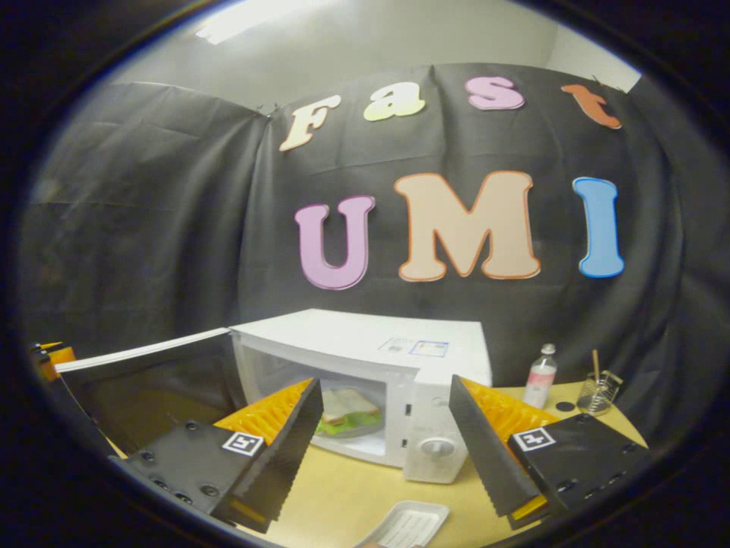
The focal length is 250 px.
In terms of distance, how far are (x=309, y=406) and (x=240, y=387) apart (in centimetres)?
33.4

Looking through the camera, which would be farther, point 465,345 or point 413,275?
point 413,275

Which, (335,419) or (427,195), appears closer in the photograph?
(335,419)

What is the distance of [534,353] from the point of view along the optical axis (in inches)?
18.44

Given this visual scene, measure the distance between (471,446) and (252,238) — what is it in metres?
1.01

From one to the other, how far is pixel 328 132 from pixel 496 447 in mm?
1008

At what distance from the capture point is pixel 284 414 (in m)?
0.10

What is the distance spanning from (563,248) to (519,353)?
1.040ft

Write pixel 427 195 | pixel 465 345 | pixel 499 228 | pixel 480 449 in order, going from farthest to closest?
pixel 427 195 → pixel 499 228 → pixel 465 345 → pixel 480 449

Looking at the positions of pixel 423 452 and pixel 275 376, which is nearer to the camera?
pixel 423 452

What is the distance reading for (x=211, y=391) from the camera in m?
0.30

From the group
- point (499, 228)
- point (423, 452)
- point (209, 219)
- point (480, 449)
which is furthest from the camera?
point (209, 219)

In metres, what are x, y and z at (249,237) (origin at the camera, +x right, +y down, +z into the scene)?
(-0.482, -0.171, 0.922)

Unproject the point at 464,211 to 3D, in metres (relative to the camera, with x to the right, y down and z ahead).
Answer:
(0.243, -0.177, 0.550)

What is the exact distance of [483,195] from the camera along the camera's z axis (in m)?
0.53

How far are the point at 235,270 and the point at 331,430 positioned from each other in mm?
835

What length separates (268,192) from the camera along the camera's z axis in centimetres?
88.8

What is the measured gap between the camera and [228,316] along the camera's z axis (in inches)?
35.20

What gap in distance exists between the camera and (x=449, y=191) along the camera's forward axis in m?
0.56

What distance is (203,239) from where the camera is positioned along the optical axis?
804 millimetres

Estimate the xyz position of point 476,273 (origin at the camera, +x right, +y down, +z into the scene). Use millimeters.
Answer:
(267, -2, 541)

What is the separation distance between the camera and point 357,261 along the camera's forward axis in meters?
0.69

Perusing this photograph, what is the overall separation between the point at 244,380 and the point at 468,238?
23.38 inches
